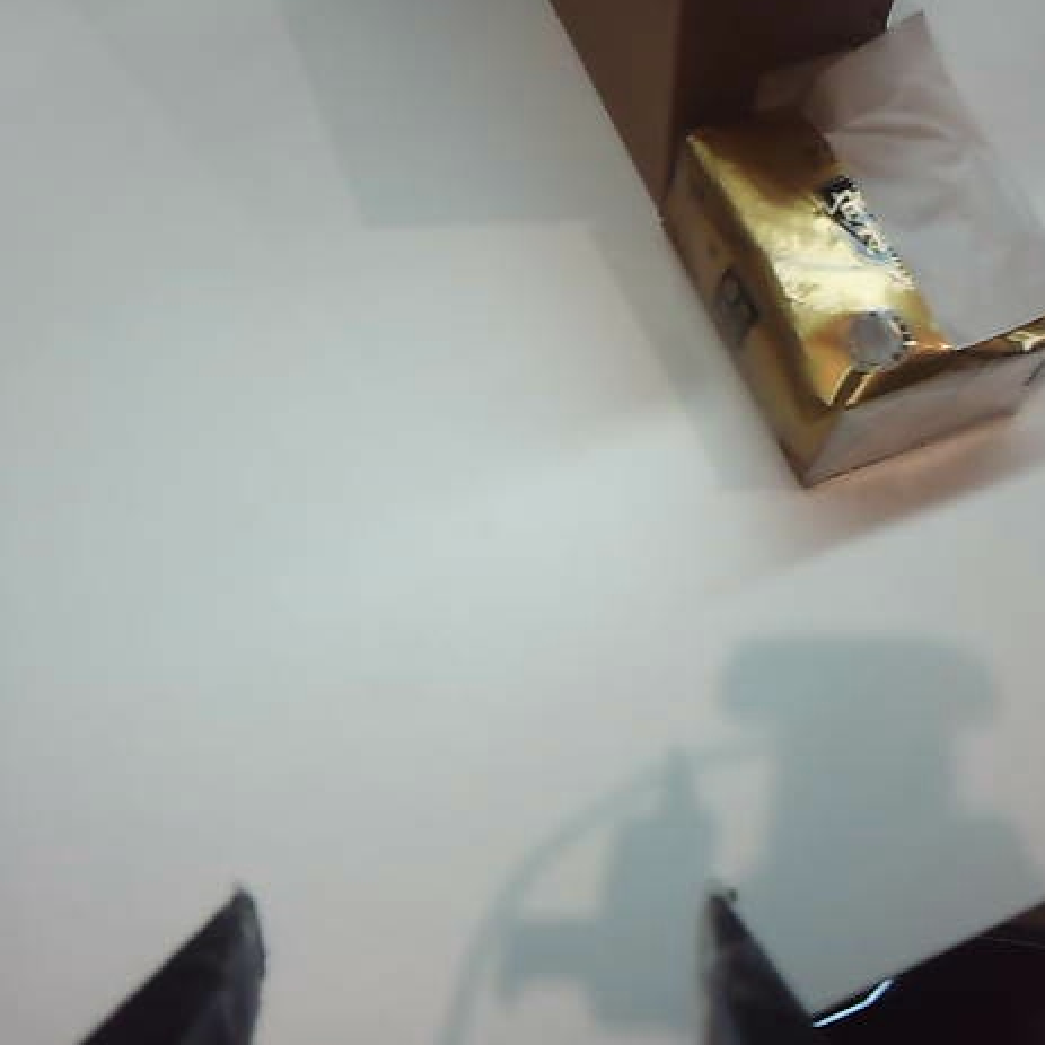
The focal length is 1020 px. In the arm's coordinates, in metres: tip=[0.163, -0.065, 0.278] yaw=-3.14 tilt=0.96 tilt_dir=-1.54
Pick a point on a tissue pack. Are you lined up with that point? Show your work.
Tissue pack: pixel (854, 296)
Going straight down, the gripper lands at: (570, 1002)
Gap right in the picture ~ 0.097 m
Gap up in the picture ~ 0.227 m
Picture right, in the arm's axes = (cos(yaw), sin(yaw)) = (cos(-3.14), sin(-3.14)) = (-1.000, -0.002)
Picture up, in the arm's axes = (-sin(yaw), cos(yaw)) = (0.002, -1.000)
Move = gap right * picture right + gap up * picture up = 0.097 * (-1.000, -0.002) + 0.227 * (0.002, -1.000) = (-0.097, -0.227) m
Target = tip + move = (0.163, -0.065) + (-0.097, -0.227) = (0.066, -0.292) m
Length of the move = sqrt((-0.097)**2 + (-0.227)**2) = 0.247 m
Lined up (within 0.02 m)? 0.247 >= 0.02, so no
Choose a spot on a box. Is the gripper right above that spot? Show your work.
Box: pixel (707, 48)
Going straight down, the gripper lands at: (570, 1002)
Gap right in the picture ~ 0.044 m
Gap up in the picture ~ 0.310 m
Picture right, in the arm's axes = (cos(yaw), sin(yaw)) = (cos(-3.14), sin(-3.14)) = (-1.000, -0.002)
Picture up, in the arm's axes = (-sin(yaw), cos(yaw)) = (0.002, -1.000)
Move = gap right * picture right + gap up * picture up = 0.044 * (-1.000, -0.002) + 0.310 * (0.002, -1.000) = (-0.043, -0.310) m
Target = tip + move = (0.163, -0.065) + (-0.043, -0.310) = (0.120, -0.375) m
Length of the move = sqrt((-0.043)**2 + (-0.310)**2) = 0.313 m
Lined up (within 0.02 m)? 0.313 >= 0.02, so no
